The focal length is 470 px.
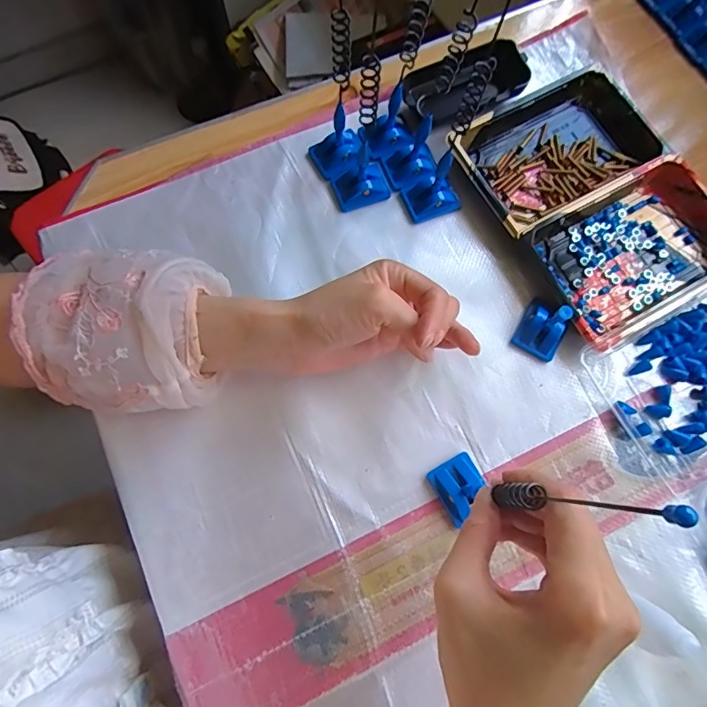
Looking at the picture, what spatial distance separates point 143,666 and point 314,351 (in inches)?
10.86

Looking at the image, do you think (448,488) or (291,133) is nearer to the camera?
(448,488)

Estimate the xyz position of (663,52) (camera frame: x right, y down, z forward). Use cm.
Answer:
(30.7, -29.8, 46.4)

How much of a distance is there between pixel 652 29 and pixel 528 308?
33.8cm

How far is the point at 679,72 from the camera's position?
1.511 feet

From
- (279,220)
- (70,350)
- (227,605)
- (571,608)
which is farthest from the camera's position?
(279,220)

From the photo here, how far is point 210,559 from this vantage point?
0.321m

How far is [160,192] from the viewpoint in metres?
0.401

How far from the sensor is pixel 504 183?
40.7 cm

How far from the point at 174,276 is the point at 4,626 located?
213mm

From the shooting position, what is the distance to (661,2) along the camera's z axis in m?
0.468

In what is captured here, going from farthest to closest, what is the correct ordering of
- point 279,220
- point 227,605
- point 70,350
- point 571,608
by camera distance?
point 279,220 > point 227,605 > point 70,350 > point 571,608

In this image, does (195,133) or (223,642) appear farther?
(195,133)

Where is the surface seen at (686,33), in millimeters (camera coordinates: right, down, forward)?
(324, -311, 456)

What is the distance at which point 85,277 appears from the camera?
0.306 meters

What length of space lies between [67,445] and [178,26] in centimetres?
122.9

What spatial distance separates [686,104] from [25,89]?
5.485 feet

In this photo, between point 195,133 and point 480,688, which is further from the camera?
point 195,133

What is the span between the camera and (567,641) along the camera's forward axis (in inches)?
7.36

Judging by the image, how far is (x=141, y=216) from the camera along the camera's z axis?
397mm

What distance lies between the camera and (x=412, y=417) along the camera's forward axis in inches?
13.91

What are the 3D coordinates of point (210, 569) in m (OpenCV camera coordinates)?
(-0.098, 0.148, 0.320)

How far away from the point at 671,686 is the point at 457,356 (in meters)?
0.260
